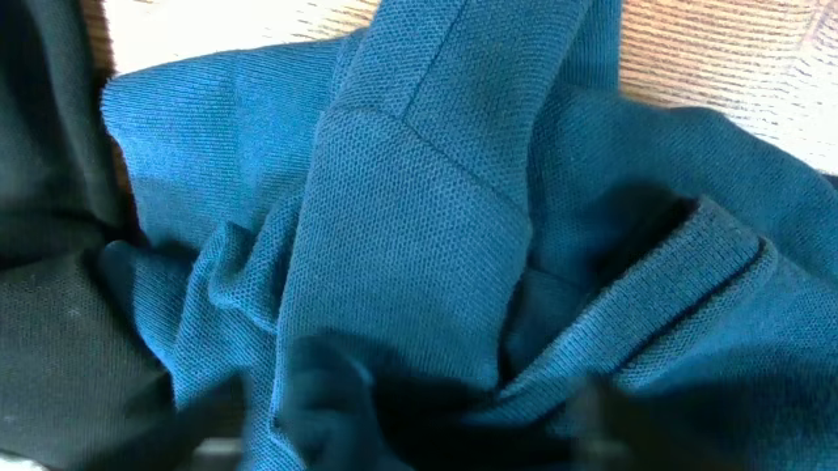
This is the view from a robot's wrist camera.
How far is the deep-blue garment near (411,178) from my fingertips in cm? Roughly is fine.

5

Depth reading at the black garment near (83,378) in cm? Roughly is fine.

13

Tell me the sideways offset of the black garment near (83,378) relative to the end effector. [cm] Roughly is fine. Positive means right.

-10

